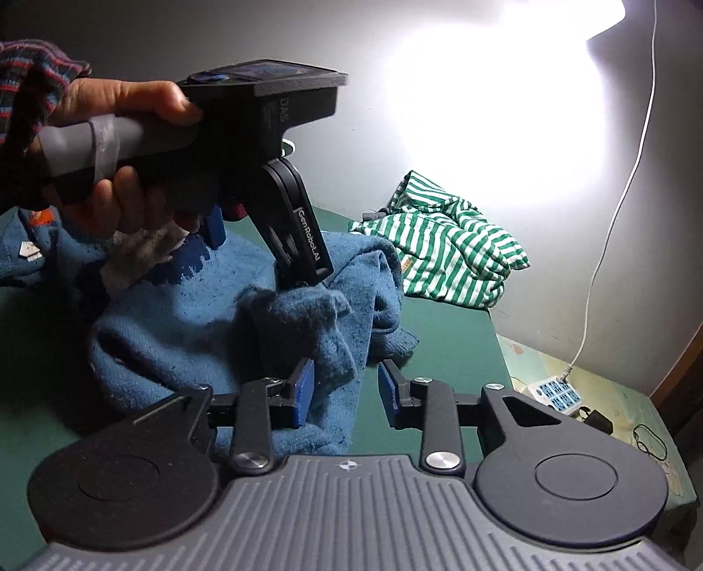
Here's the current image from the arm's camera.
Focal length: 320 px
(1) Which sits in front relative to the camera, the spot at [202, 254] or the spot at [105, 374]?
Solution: The spot at [105, 374]
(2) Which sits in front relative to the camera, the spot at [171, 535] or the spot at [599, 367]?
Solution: The spot at [171, 535]
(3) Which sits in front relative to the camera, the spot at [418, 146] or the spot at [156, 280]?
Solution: The spot at [156, 280]
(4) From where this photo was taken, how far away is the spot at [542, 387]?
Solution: 20.9 in
